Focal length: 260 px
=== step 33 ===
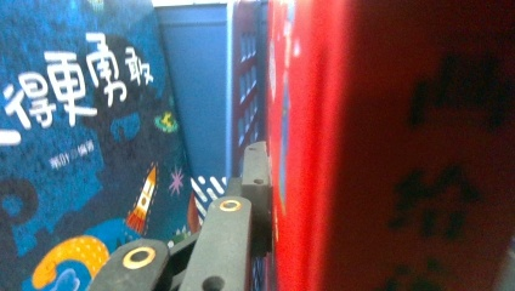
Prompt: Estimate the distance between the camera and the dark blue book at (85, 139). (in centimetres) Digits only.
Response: 12.1

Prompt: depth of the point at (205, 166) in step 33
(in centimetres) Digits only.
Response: 22.7

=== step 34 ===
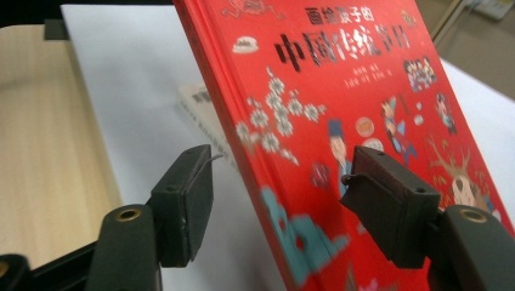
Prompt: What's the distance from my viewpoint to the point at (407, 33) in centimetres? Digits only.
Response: 17.5

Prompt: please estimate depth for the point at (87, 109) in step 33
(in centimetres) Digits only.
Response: 12.2

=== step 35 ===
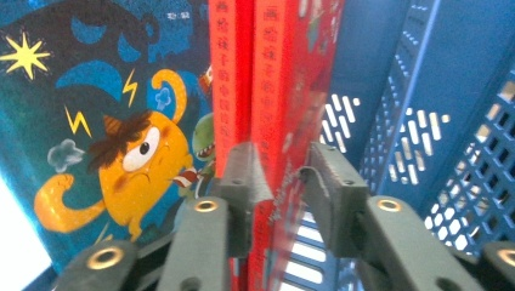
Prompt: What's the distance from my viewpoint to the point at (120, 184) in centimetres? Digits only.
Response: 16.6

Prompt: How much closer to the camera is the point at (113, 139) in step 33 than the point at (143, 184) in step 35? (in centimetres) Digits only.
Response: 4.7

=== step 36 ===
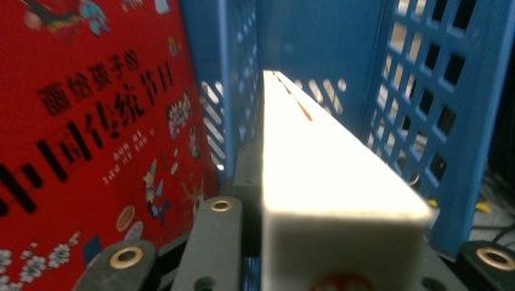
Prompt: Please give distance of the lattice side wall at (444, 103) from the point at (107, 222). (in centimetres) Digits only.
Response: 13.1

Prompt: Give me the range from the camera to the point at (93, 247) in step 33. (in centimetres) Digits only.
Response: 12.5

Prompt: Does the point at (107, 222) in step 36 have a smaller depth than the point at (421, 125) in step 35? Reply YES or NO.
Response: YES.

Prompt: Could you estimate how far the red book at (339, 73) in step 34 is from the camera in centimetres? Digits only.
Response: 13.4

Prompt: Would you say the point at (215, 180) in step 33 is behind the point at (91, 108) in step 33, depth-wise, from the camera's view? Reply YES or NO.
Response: YES.

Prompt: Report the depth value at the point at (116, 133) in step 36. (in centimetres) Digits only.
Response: 11.5

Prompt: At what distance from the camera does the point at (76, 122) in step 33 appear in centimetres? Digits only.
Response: 11.6

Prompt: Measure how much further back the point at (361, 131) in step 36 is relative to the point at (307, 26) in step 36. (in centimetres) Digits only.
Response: 3.3

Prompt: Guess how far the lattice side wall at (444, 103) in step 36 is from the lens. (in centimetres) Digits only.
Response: 8.3

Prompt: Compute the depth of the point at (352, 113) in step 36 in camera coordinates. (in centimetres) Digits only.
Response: 20.9

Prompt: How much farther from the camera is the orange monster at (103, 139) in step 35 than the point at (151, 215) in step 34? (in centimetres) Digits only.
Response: 8.7

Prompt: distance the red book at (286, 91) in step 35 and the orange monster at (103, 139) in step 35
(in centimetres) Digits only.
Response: 11.6

